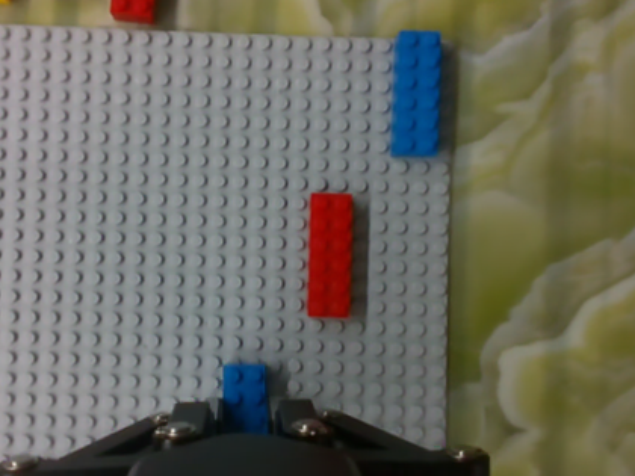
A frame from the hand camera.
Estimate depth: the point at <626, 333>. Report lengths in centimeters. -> Looks like 28.2 centimeters.
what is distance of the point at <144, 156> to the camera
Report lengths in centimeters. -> I'd say 26.3 centimeters.
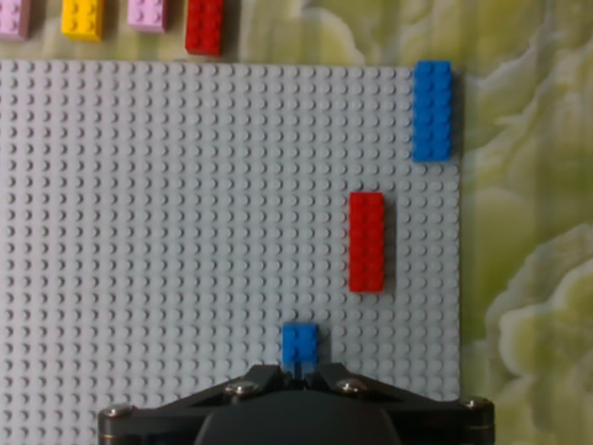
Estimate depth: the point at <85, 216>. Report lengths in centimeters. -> Looks like 27.0 centimeters.
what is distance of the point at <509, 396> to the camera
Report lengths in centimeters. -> I'd say 27.5 centimeters.
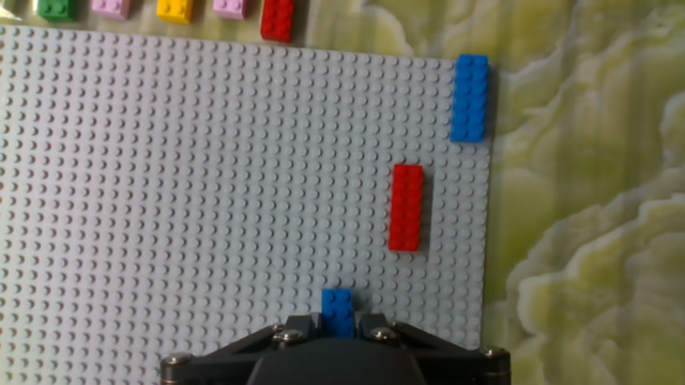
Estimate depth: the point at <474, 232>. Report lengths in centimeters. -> Looks like 27.2 centimeters.
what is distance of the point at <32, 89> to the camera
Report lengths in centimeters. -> I'd say 27.2 centimeters.
